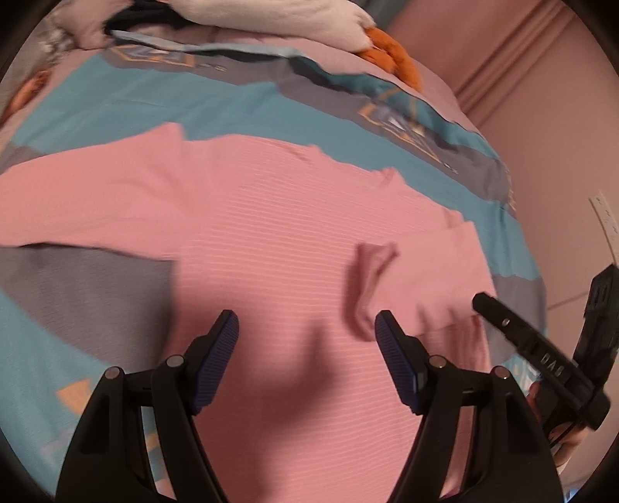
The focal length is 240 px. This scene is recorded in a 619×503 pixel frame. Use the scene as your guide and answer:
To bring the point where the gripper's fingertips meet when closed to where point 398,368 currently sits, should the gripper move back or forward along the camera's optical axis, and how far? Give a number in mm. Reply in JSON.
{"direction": "back", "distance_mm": 50}

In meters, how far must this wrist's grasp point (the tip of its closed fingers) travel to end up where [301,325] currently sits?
0.055

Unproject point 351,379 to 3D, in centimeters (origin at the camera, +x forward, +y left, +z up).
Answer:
(17.3, -3.4, -10.4)

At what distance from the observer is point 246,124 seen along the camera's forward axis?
0.265 meters

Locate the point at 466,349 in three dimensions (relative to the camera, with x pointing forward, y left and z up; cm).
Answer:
(24.2, -20.4, -12.5)

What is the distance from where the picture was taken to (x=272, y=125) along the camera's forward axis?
28.5cm

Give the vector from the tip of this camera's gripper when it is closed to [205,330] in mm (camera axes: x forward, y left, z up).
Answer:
(19, 74, -20)

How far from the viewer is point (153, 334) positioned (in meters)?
0.133

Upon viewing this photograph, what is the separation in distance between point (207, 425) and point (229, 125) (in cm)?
30.8

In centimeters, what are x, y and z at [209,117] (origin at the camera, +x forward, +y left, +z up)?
(24.1, 12.5, 16.8)

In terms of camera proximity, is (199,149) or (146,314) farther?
(199,149)

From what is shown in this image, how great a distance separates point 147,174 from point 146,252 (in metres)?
0.078

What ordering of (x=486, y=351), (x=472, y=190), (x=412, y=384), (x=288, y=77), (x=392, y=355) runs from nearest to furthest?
1. (x=412, y=384)
2. (x=392, y=355)
3. (x=486, y=351)
4. (x=288, y=77)
5. (x=472, y=190)

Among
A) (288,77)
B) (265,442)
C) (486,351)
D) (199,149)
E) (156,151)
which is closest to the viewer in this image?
(265,442)

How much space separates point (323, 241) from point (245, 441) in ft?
0.608

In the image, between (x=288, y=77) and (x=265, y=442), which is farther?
(x=288, y=77)

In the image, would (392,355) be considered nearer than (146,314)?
Yes

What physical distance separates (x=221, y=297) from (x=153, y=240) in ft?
0.237

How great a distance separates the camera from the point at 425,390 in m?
0.063

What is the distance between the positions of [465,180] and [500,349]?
42.6cm

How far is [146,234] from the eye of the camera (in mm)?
157

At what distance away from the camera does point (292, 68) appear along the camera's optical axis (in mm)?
371

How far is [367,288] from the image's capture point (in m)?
0.211

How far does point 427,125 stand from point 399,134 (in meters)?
0.128

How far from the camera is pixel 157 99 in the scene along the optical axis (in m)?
0.231

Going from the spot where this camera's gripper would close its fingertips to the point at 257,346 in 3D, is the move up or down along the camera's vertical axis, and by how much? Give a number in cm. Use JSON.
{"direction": "down", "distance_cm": 3.3}

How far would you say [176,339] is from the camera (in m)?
0.138
